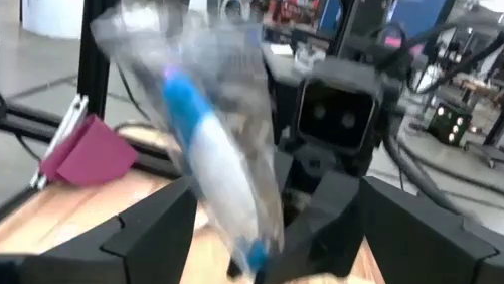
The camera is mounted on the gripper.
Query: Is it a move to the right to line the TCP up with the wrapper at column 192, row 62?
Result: No.
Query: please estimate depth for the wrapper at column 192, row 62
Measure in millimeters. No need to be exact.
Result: The camera sees the wrapper at column 192, row 62 at a depth of 70 mm.
